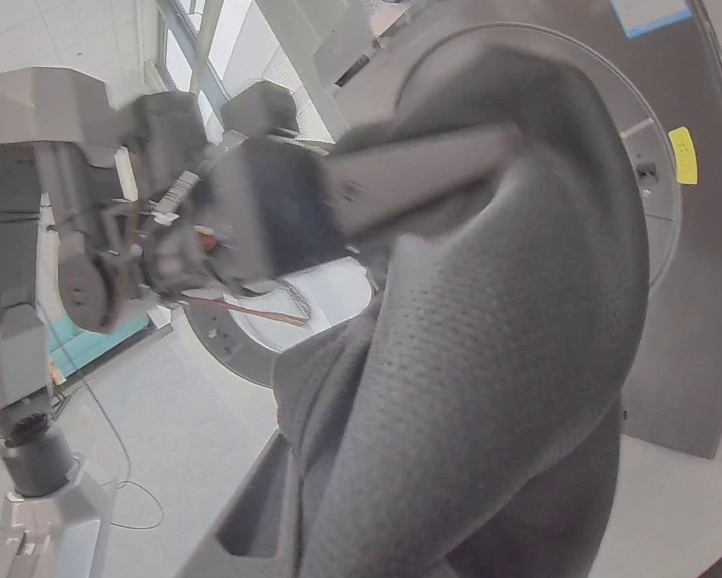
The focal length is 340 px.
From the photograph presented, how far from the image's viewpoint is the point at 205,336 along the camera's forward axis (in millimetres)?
546

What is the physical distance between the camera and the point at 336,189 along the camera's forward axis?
12.2 cm

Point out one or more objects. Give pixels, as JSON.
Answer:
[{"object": "fabric", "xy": [470, 337]}]

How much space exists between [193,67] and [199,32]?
1.210 feet

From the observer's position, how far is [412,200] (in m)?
0.114

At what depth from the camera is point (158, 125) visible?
159mm

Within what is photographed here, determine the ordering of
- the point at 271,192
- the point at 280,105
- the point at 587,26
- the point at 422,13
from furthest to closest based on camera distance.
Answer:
the point at 422,13, the point at 587,26, the point at 280,105, the point at 271,192

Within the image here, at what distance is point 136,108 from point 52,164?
0.235 ft

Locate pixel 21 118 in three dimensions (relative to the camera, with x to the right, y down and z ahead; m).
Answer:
(-0.211, -0.103, 0.129)

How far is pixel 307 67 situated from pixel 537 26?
1102 mm

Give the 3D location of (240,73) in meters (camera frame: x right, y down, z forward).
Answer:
(-0.848, -1.571, 2.045)

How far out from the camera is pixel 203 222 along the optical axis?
14.5 centimetres

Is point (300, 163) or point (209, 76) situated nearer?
point (300, 163)

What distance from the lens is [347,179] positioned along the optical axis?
119 mm

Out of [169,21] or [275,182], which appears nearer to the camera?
[275,182]

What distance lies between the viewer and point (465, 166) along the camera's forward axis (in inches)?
4.08

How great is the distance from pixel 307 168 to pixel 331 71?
565 millimetres

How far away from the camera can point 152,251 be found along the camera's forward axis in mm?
170
